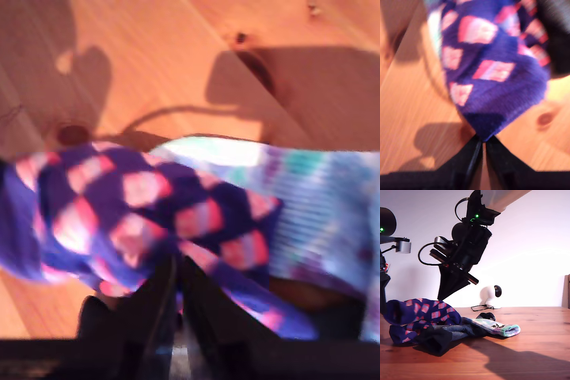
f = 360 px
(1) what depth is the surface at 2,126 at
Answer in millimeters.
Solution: ~279mm.
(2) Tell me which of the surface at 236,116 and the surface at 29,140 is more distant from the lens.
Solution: The surface at 29,140.
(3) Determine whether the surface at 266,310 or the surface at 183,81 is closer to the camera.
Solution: The surface at 266,310.
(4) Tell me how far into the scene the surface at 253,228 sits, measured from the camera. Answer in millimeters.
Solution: ~178mm.
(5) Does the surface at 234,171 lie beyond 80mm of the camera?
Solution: Yes.
